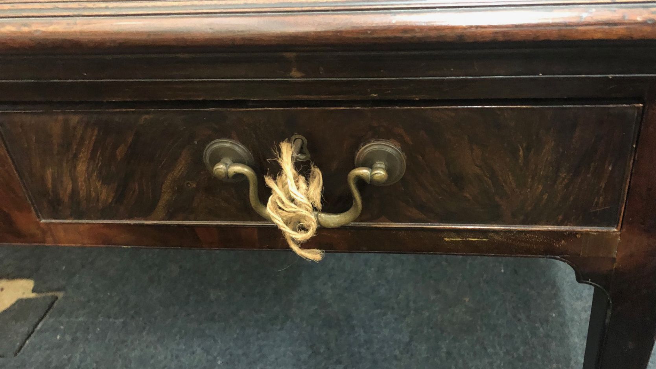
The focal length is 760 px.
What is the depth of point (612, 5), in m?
0.391
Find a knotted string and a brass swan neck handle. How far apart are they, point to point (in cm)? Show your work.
Knotted string: at (295, 202), depth ≈ 45.8 cm
Brass swan neck handle: at (366, 170), depth ≈ 44.6 cm
Difference in the image plane ≈ 4.7 cm
Depth difference = 45.8 − 44.6 = 1.2 cm
Total distance = √(difference in the image plane² + depth difference²) = √(4.7² + 1.2²) = 4.9 cm
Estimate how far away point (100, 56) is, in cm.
43.0
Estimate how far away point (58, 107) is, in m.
0.465
